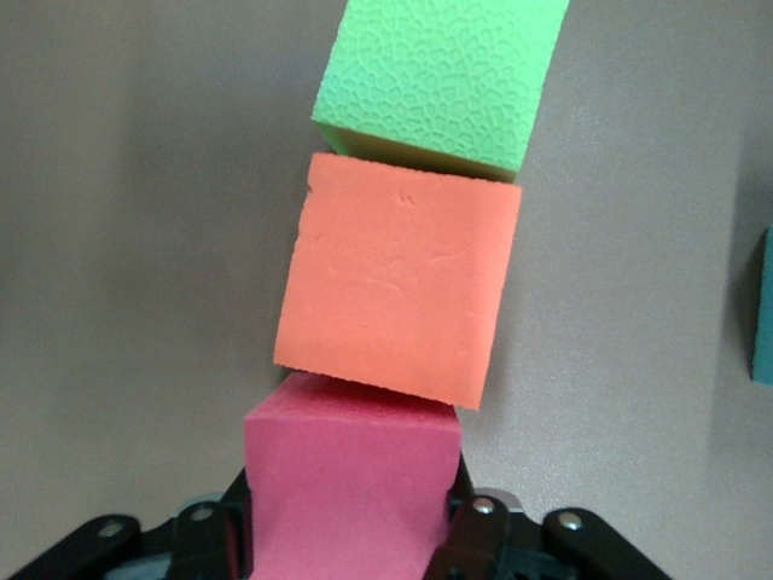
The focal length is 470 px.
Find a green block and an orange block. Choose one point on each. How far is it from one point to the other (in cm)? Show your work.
Green block: pixel (433, 83), depth ≈ 12.8 cm
Orange block: pixel (401, 256), depth ≈ 12.7 cm
Gap across the image ≈ 4.8 cm
Depth gap = 12.8 − 12.7 = 0.1 cm
Straight-line distance = √(gap across the image² + depth gap²) = √(4.8² + 0.1²) = 4.8 cm
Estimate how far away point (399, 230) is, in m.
0.127
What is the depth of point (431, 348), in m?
0.125
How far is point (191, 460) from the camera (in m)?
0.191
